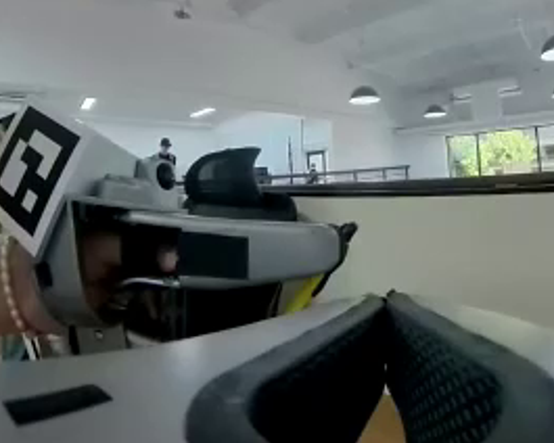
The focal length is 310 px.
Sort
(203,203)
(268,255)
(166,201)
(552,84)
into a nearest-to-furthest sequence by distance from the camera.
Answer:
1. (268,255)
2. (166,201)
3. (203,203)
4. (552,84)

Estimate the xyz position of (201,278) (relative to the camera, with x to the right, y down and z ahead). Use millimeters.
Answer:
(-34, 26, 155)

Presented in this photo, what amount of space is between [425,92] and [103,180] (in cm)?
642.7

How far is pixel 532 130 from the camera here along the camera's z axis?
4.17 meters

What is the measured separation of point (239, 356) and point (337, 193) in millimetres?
829

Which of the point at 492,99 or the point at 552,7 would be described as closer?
the point at 552,7

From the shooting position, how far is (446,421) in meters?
0.08

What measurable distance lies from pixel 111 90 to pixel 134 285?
5027 millimetres

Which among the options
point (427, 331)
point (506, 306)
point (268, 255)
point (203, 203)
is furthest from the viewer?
point (203, 203)

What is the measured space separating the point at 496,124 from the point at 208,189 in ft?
18.44

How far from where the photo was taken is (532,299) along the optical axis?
50.4 cm

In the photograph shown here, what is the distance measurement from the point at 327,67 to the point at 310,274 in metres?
5.79

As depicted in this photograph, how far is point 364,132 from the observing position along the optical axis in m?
5.63

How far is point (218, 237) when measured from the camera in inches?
6.03

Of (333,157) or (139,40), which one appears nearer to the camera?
(139,40)

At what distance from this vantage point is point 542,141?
160.52 inches

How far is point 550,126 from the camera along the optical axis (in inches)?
155.90

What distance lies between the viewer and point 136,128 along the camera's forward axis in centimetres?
521.0

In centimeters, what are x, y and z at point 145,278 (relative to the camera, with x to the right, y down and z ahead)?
(-6.4, 2.9, 16.3)

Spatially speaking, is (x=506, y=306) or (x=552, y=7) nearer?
(x=506, y=306)

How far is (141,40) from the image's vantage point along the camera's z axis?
4137mm

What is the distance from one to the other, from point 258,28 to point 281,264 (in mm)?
5361

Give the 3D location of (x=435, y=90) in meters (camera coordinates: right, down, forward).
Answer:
(3.007, -2.503, 5.240)
